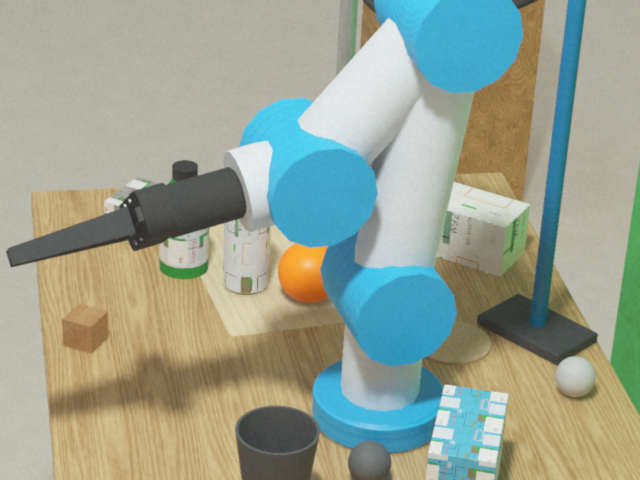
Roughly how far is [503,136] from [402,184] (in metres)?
2.291

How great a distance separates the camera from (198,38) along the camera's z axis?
15.890 feet

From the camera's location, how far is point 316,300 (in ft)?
6.807

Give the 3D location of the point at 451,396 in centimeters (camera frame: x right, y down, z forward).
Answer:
(12.9, 15.4, 179.7)

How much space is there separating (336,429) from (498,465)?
169mm

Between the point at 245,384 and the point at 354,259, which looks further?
the point at 245,384

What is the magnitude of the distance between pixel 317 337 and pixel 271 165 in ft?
1.228

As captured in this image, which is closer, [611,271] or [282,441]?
[282,441]

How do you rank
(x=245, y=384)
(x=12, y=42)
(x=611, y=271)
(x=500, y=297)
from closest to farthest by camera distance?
(x=245, y=384), (x=500, y=297), (x=611, y=271), (x=12, y=42)

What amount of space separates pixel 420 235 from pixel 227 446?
297 mm

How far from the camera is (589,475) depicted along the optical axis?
5.997 feet

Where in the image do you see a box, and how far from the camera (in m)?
(483, 230), 2.148 m

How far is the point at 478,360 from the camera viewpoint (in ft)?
6.561

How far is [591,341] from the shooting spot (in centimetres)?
203.3

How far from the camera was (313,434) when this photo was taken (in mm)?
1727

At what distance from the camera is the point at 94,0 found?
5.040 meters

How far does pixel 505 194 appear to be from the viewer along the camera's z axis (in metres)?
2.348

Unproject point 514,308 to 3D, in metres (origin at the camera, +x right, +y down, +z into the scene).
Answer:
(0.220, 0.078, 2.073)

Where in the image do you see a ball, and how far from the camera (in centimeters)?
(369, 461), 177.3 centimeters
